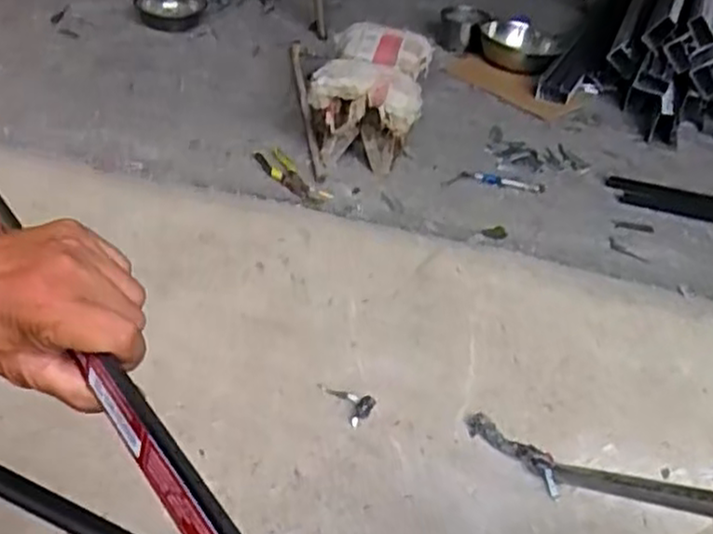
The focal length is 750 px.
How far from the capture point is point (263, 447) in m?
0.942

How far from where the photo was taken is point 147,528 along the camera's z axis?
33.95 inches

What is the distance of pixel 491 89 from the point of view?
78.49 inches

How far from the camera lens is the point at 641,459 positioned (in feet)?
3.347

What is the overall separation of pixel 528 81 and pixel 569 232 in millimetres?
682

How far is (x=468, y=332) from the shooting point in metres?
1.150

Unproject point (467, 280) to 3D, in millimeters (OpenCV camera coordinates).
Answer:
(181, 23, 1251)

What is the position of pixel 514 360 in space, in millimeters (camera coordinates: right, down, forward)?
(231, 138, 1124)

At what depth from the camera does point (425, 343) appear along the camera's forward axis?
44.29 inches

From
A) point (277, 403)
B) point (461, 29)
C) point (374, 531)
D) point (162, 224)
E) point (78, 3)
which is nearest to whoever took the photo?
point (374, 531)

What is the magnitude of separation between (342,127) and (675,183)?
76.4cm

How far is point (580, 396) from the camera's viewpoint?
42.88 inches

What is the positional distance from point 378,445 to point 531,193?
78.8cm

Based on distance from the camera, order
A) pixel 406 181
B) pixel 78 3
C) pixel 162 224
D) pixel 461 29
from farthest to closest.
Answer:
1. pixel 78 3
2. pixel 461 29
3. pixel 406 181
4. pixel 162 224

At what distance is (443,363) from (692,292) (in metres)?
0.522

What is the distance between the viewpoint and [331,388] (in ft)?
3.391

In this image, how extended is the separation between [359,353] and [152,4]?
4.994 feet

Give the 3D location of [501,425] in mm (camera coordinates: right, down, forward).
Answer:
(194, 213, 1023)

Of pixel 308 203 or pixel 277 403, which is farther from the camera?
pixel 308 203

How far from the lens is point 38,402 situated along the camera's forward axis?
3.283 ft

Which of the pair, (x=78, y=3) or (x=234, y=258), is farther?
(x=78, y=3)

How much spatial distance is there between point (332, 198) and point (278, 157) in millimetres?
146

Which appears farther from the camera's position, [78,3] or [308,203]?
[78,3]
